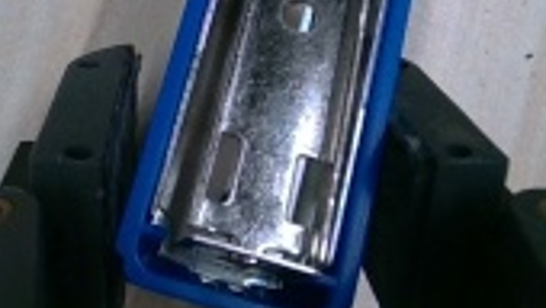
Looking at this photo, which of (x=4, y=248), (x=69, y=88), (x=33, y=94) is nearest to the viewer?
(x=4, y=248)

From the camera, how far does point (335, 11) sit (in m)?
0.084

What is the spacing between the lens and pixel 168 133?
0.259 feet

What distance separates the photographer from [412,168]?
7.9 cm

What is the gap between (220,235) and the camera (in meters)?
0.079

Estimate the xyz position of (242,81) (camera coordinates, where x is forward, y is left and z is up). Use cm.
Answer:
(8.2, 0.4, 0.9)

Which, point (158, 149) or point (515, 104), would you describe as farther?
point (515, 104)

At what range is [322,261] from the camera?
0.261ft

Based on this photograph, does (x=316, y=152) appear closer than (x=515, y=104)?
Yes

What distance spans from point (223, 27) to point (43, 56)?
43 mm

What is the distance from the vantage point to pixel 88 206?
73mm

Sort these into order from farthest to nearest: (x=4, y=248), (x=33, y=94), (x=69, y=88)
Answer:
(x=33, y=94), (x=69, y=88), (x=4, y=248)

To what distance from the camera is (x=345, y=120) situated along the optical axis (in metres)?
0.083

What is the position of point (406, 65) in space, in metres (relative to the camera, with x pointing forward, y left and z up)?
(0.099, -0.018, 0.012)

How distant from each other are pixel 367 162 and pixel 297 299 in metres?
0.018

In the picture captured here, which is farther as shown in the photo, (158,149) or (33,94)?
(33,94)

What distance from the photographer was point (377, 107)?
83 millimetres

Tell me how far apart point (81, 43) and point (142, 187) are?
0.045m

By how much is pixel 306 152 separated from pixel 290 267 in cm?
1.3

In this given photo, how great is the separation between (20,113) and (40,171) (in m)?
0.042

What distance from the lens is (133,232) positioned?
7.7 cm

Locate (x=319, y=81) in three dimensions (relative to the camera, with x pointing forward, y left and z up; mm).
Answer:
(83, -5, 9)
